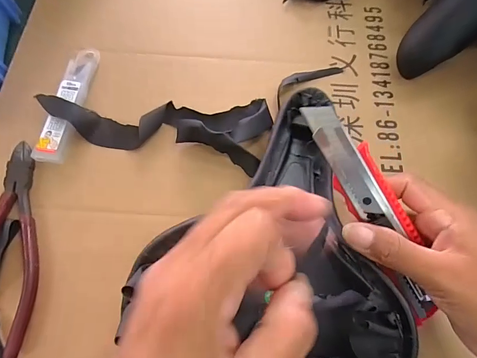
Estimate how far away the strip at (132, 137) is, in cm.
29.9
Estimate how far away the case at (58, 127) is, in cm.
30.8
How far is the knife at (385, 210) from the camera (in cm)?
21.4
